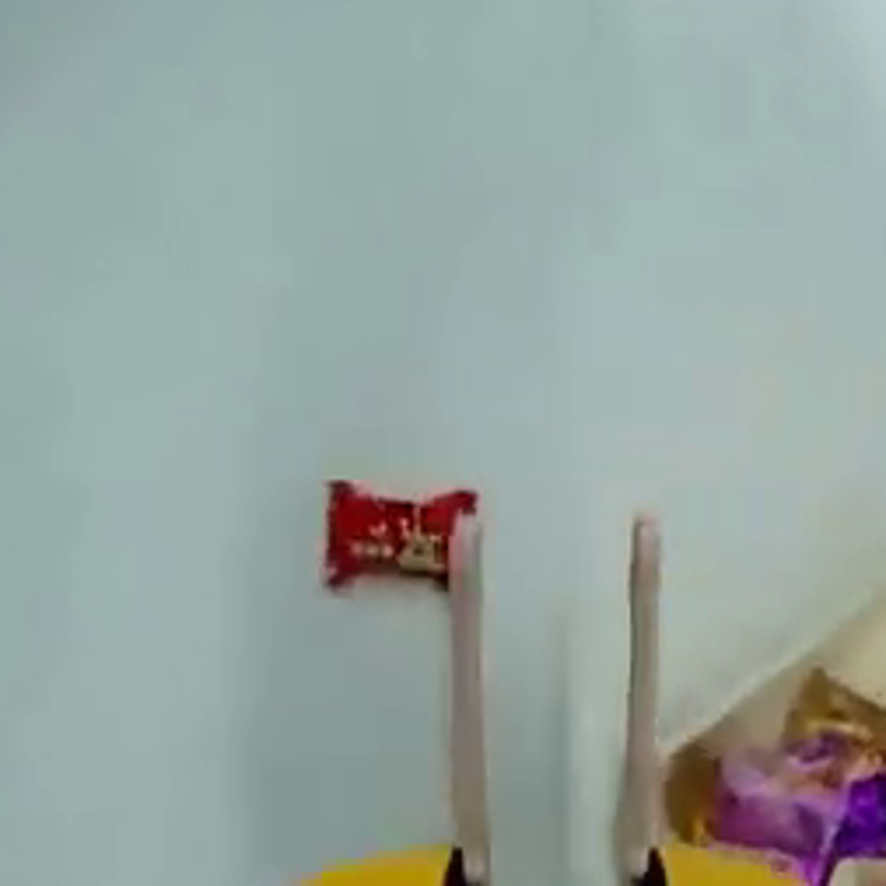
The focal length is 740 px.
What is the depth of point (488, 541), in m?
0.22
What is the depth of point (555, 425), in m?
0.23
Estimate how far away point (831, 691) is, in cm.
19.4
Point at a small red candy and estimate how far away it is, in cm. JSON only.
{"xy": [379, 534], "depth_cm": 20.4}
